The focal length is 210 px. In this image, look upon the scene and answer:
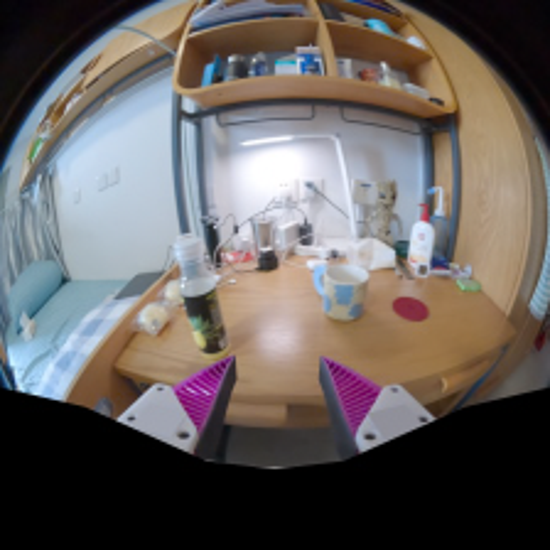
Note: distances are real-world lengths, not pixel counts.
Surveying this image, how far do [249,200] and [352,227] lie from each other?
0.373 metres

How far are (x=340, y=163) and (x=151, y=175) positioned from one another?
738mm

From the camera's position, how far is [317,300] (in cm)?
44.9

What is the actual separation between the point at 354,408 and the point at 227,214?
0.772 meters

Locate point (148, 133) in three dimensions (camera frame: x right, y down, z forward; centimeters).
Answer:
(-53.3, -58.4, 62.0)

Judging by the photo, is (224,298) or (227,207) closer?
(224,298)

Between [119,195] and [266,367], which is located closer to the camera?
[266,367]

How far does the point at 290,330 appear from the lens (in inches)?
14.58

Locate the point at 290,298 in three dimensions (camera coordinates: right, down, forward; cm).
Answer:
(3.2, 5.4, 46.8)

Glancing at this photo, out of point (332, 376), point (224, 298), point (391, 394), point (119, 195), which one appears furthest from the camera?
point (119, 195)

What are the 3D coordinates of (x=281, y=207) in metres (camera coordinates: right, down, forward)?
(0.017, -0.231, 0.724)

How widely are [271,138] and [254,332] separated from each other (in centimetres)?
63.1

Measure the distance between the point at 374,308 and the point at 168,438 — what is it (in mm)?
430

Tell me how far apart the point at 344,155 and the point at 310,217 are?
0.861ft

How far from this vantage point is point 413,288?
45.9 cm

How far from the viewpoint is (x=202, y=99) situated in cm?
43.7

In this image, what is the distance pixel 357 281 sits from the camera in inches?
15.76

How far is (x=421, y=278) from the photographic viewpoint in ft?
1.633

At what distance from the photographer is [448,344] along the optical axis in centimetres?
27.2

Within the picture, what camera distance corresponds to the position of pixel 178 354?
0.317 metres

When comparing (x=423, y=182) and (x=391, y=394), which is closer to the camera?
(x=391, y=394)

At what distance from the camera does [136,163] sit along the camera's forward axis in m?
0.673

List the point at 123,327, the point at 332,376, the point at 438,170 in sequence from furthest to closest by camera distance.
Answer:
the point at 438,170
the point at 123,327
the point at 332,376
